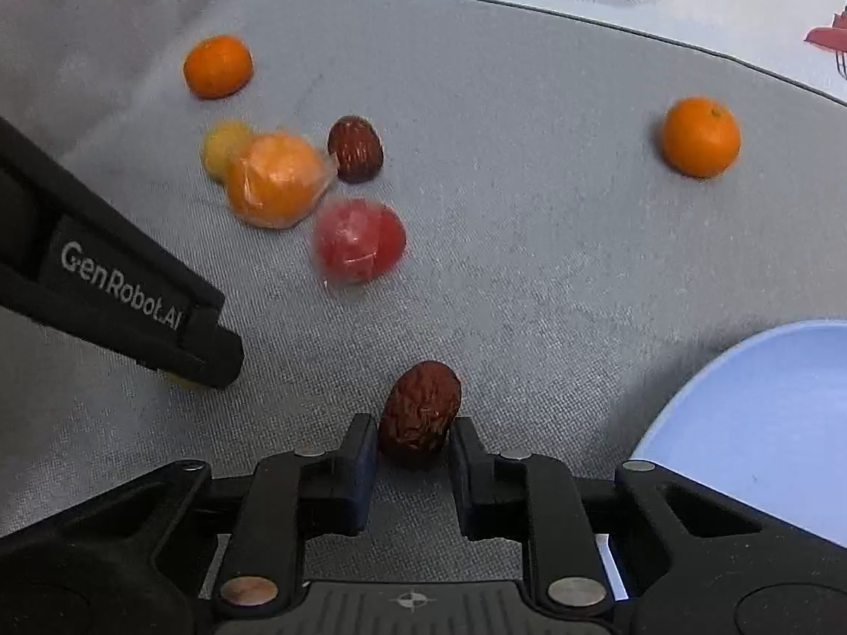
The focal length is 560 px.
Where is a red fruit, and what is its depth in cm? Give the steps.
Location: (359, 239)
Opposite edges: (312, 241), (405, 241)
Span in the image = 405 - 312 = 93 px
True span ≈ 3.3 cm
Distance = focal length × true span / span in the image = 560 × 3.3 / 93 = 19.9 cm
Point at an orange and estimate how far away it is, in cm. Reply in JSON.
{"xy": [702, 138], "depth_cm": 21.9}
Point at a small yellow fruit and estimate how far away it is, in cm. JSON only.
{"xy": [226, 138], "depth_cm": 22.5}
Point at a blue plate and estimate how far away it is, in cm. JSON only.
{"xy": [834, 426], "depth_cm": 15.4}
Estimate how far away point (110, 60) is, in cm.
26.7
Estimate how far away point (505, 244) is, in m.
0.215
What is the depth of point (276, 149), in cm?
20.2
